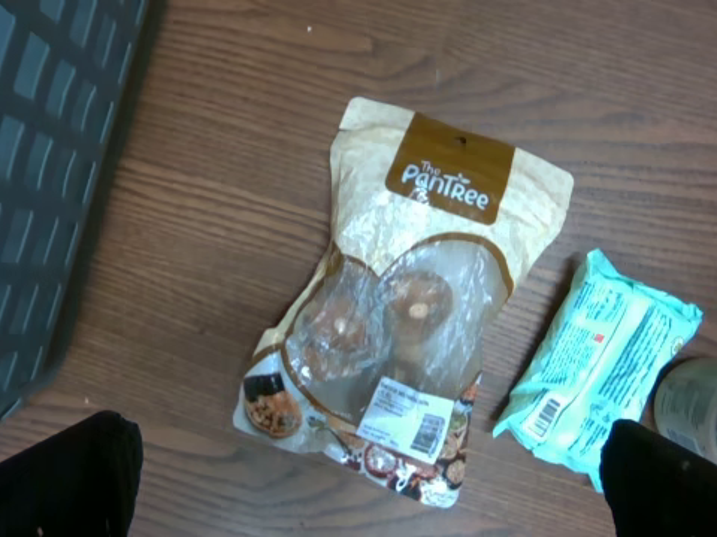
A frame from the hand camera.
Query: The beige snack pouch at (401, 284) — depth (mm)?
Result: 283 mm.
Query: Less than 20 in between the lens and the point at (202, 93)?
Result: Yes.
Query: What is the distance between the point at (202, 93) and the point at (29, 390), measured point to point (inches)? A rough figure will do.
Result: 8 in.
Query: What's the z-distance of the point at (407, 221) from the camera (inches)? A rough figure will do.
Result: 11 in.
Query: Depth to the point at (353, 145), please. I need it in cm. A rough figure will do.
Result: 30 cm.
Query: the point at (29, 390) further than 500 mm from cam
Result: No.
